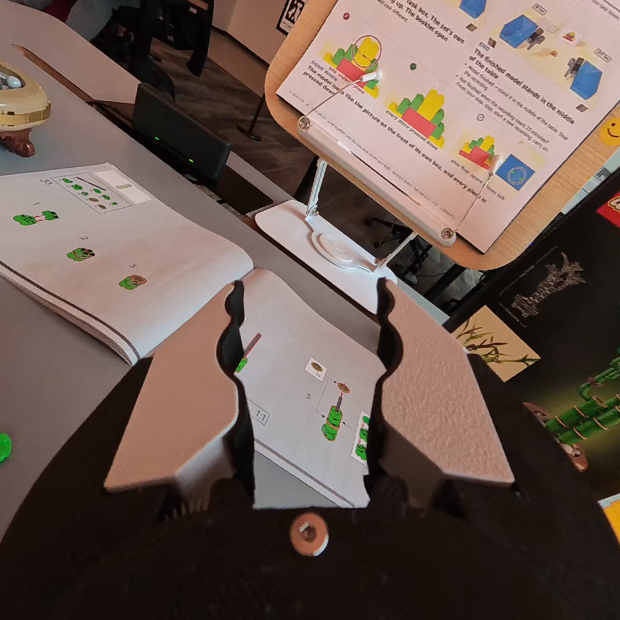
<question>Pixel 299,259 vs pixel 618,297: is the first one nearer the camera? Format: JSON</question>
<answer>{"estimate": false}</answer>
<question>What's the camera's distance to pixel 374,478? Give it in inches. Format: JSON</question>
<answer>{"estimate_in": 9.7}</answer>
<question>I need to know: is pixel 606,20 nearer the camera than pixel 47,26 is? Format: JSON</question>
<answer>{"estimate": true}</answer>
